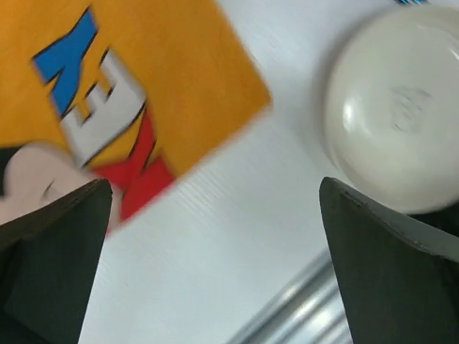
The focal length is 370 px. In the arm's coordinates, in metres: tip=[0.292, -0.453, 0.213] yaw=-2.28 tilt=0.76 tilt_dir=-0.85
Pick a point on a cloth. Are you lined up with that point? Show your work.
Cloth: at (66, 32)
Where the gripper would land if lowered straight down: (188, 134)
Gap right in the picture ≈ -0.102 m
Gap up in the picture ≈ 0.089 m
Picture right, in the arm's axes = (cos(yaw), sin(yaw)) = (cos(-2.28), sin(-2.28)) = (-0.651, -0.759)
Picture up, in the arm's axes = (-sin(yaw), cos(yaw)) = (0.759, -0.651)
Move = gap right · picture right + gap up · picture up = -0.102 · (-0.651, -0.759) + 0.089 · (0.759, -0.651) = (0.134, 0.019) m
Target = tip + move = (0.292, -0.453) + (0.134, 0.019) = (0.426, -0.434) m
Distance to move = √(0.134² + 0.019²) = 0.135 m
Lined up (within 0.02 m)? 0.135 ≥ 0.02, so no
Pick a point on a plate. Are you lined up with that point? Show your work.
Plate: at (416, 104)
Where the gripper would land if lowered straight down: (188, 134)
Gap right in the picture ≈ 0.230 m
Gap up in the picture ≈ 0.026 m
Picture right, in the arm's axes = (cos(yaw), sin(yaw)) = (cos(-2.28), sin(-2.28)) = (-0.651, -0.759)
Picture up, in the arm's axes = (-sin(yaw), cos(yaw)) = (0.759, -0.651)
Move = gap right · picture right + gap up · picture up = 0.230 · (-0.651, -0.759) + 0.026 · (0.759, -0.651) = (-0.130, -0.191) m
Target = tip + move = (0.292, -0.453) + (-0.130, -0.191) = (0.162, -0.644) m
Distance to move = √((-0.130)² + (-0.191)²) = 0.231 m
Lined up (within 0.02 m)? 0.231 ≥ 0.02, so no
